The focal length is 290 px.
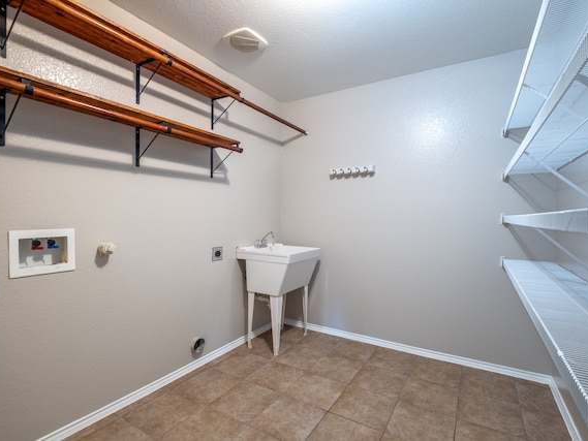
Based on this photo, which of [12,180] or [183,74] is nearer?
[12,180]

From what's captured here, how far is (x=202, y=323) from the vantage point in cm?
237

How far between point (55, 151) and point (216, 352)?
6.12 ft

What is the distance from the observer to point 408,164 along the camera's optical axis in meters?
2.57

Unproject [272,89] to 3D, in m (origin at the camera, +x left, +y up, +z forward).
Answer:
(0.22, 1.34, 2.94)

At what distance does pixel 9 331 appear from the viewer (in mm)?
1433

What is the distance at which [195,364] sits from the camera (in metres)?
2.32

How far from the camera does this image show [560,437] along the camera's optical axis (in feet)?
5.18

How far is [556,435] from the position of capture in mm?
1595

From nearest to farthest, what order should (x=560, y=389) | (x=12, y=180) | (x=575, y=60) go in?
(x=575, y=60) → (x=12, y=180) → (x=560, y=389)

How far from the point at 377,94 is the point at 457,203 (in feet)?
4.12

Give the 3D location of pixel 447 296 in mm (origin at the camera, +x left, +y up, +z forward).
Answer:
(-1319, -653, 2405)

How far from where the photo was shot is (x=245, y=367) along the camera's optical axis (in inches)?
92.2

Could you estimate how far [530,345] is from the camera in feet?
6.92

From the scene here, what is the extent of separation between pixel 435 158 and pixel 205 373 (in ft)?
8.49

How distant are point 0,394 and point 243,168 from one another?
2.10 meters

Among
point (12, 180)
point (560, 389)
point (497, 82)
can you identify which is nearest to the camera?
point (12, 180)

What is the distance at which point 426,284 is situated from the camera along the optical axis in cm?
249

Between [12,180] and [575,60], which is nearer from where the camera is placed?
[575,60]

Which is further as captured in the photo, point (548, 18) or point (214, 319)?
point (214, 319)

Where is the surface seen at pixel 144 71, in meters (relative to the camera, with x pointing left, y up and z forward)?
(0.99, 0.99, 1.94)

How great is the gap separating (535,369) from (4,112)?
364cm

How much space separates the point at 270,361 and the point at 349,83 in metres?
2.64
